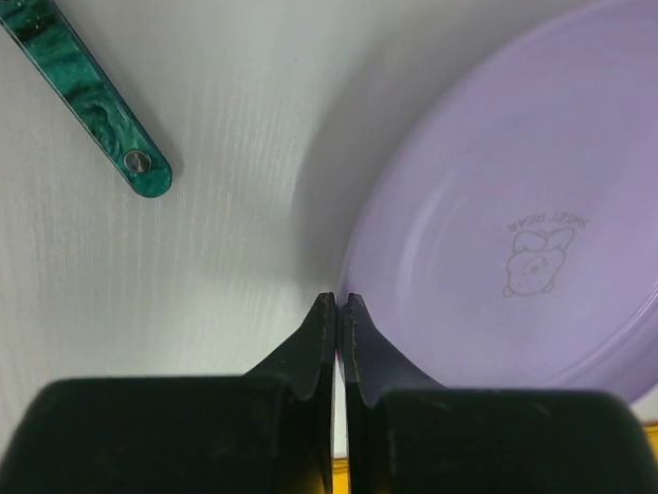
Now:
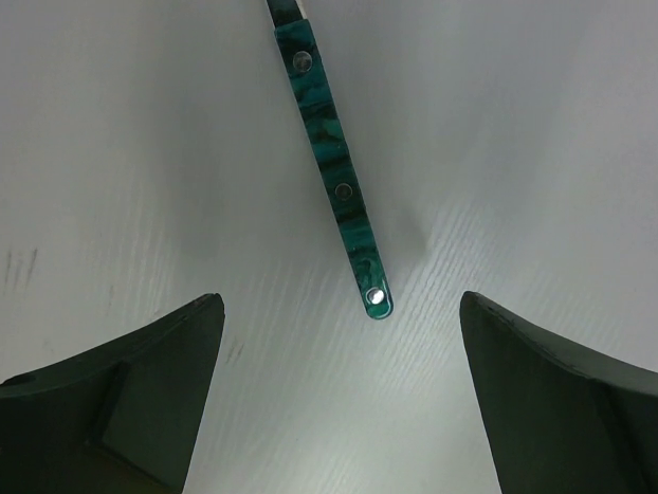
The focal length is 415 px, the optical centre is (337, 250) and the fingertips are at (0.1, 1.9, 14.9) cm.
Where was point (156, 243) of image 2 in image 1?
out of view
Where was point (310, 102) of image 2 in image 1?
out of view
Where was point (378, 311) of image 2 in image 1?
[150, 184]
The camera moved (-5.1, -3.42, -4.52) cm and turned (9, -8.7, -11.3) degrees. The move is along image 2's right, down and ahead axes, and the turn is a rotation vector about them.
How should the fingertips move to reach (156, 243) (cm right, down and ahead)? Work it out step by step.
In image 1: out of view, so can't triangulate
Depth by eye ≈ 16.6 cm
Right of the camera = (x − centre x) × depth ÷ focal length = (156 − 337) × 16.6 ÷ 415 = -7.2 cm
Down from the camera = (y − centre y) × depth ÷ focal length = (243 − 250) × 16.6 ÷ 415 = -0.3 cm
Offset = (right, down, depth) − fingertips = (-7.2, -0.3, 16.6) − (0.1, 1.9, 14.9) = (-7.3, -2.2, 1.7) cm
Between the fingers? no
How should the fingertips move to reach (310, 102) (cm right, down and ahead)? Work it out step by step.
In image 1: out of view, so can't triangulate
Depth by eye ≈ 14.4 cm
Right of the camera = (x − centre x) × depth ÷ focal length = (310 − 337) × 14.4 ÷ 415 = -0.9 cm
Down from the camera = (y − centre y) × depth ÷ focal length = (102 − 250) × 14.4 ÷ 415 = -5.1 cm
Offset = (right, down, depth) − fingertips = (-0.9, -5.1, 14.4) − (0.1, 1.9, 14.9) = (-1.0, -7.0, -0.5) cm
Between the fingers? no
